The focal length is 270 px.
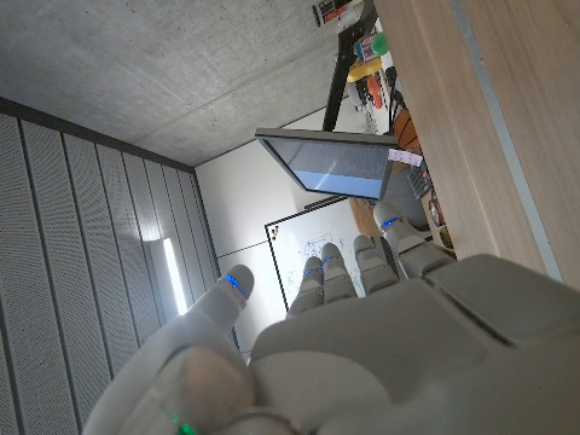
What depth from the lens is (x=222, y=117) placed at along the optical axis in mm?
2016

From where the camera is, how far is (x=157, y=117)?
69.22 inches

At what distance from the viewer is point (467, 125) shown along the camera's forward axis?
33.8cm

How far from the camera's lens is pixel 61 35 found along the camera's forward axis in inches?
41.86

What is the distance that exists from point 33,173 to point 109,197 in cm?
40.7

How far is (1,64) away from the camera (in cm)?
108.7

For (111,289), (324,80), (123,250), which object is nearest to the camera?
(111,289)

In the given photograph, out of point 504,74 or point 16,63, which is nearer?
point 504,74

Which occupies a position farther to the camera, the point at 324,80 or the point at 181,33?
the point at 324,80

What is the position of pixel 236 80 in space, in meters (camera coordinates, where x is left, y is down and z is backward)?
(0.339, -0.776, -1.680)

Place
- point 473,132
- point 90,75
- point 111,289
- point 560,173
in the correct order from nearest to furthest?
point 560,173
point 473,132
point 90,75
point 111,289

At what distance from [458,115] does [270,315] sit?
226.6 cm

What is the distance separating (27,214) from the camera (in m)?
1.182

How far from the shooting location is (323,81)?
6.632ft

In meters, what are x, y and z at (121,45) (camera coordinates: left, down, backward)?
(0.760, -0.708, -1.197)

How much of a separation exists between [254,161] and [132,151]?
1.016 meters

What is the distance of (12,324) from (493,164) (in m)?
1.588

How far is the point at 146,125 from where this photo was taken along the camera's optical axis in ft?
5.891

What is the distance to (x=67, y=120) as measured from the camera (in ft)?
4.929

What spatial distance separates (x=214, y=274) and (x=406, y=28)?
233.5 cm

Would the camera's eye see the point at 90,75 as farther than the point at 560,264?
Yes

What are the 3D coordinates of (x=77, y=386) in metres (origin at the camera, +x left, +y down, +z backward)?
(0.990, 0.722, -1.162)

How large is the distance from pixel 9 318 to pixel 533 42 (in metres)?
1.615
